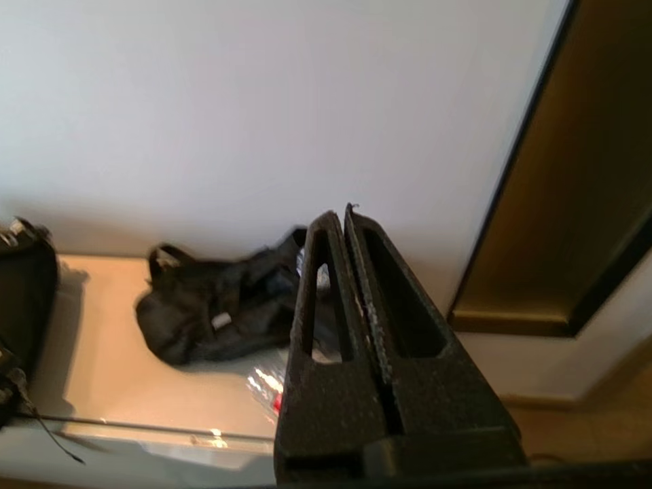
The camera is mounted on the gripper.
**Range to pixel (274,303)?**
Relative to the camera, pixel (274,303) sits at a depth of 67.9 centimeters.

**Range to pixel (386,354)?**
Relative to the camera, pixel (386,354) sits at a depth of 8.5 centimeters.

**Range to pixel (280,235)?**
Relative to the camera, pixel (280,235) sits at a depth of 85.9 centimeters.

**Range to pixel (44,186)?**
Relative to the camera, pixel (44,186) sits at a depth of 78.4 centimeters.

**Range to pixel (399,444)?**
Relative to the camera, pixel (399,444) sits at a depth of 6.7 centimeters.

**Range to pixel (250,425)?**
Relative to the camera, pixel (250,425) sits at a depth of 69.8 centimeters.

